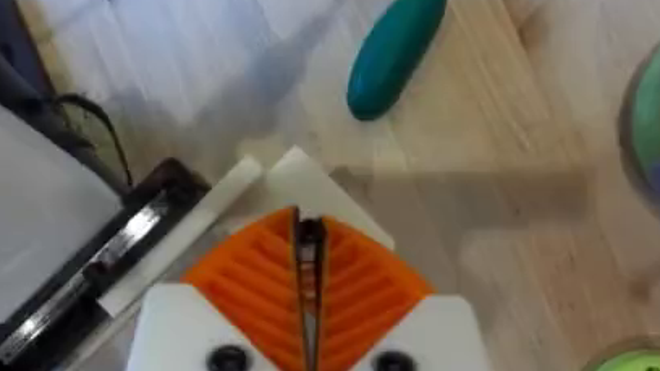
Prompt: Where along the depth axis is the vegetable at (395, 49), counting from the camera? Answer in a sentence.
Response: Relative to the camera, the vegetable at (395, 49) sits at a depth of 34.6 cm.

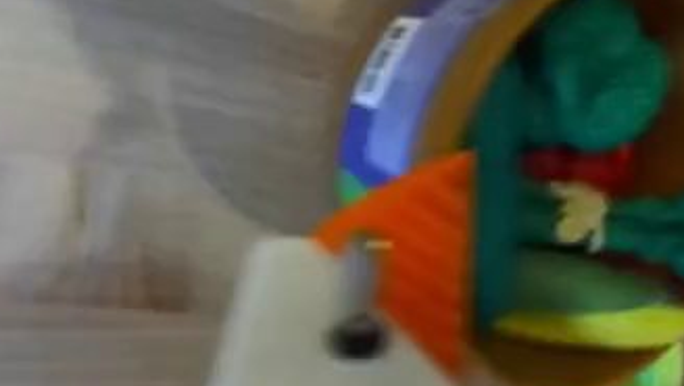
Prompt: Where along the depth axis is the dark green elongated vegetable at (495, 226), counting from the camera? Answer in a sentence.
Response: Relative to the camera, the dark green elongated vegetable at (495, 226) sits at a depth of 23.8 cm.

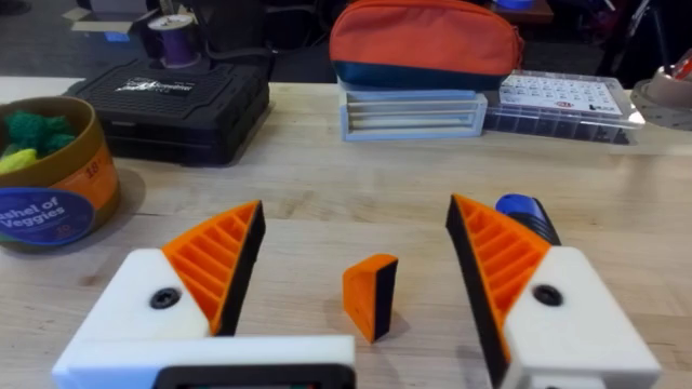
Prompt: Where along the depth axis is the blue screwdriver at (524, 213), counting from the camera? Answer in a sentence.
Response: Relative to the camera, the blue screwdriver at (524, 213) sits at a depth of 36.1 cm.

